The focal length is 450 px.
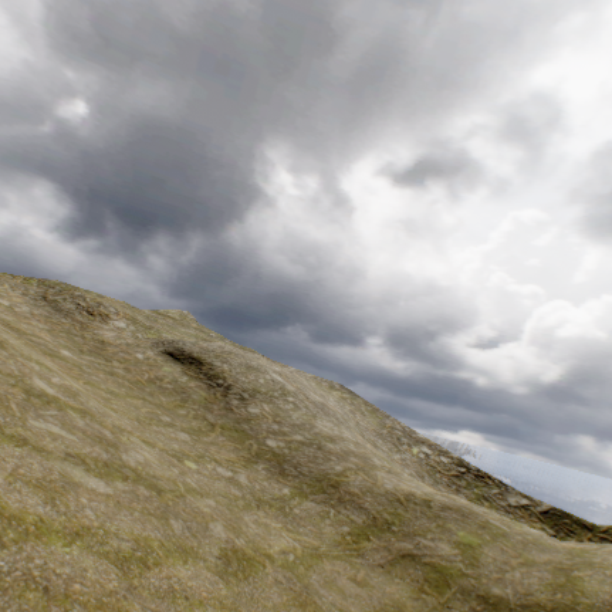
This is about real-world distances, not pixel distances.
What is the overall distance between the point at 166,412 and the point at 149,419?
9.22 ft

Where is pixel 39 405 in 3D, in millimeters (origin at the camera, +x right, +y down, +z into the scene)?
(-7592, 2871, 11904)

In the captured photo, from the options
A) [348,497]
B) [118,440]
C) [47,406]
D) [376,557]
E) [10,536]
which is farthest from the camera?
[348,497]

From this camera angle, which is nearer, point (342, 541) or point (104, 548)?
point (104, 548)

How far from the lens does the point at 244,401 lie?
2705 cm

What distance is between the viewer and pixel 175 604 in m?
7.99

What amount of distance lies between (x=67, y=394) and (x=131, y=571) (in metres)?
8.23

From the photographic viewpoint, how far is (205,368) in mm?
31028

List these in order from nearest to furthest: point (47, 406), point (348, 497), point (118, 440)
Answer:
point (47, 406) → point (118, 440) → point (348, 497)

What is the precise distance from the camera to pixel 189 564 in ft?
31.8

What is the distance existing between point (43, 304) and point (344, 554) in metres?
28.6

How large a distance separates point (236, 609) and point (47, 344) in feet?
63.9

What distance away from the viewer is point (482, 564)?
16197 mm

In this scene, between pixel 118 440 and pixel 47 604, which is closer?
pixel 47 604

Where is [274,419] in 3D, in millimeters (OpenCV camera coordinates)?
(-1899, 6660, 25536)

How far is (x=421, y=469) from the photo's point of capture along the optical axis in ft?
126

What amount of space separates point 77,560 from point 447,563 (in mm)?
13290

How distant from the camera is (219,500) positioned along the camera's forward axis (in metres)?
14.7

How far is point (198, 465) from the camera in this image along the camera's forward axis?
55.8 feet

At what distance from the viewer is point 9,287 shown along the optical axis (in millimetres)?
33317

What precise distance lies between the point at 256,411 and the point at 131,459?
43.8 ft

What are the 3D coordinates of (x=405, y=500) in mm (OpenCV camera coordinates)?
(4232, 8631, 19885)

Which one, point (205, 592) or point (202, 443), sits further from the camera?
point (202, 443)
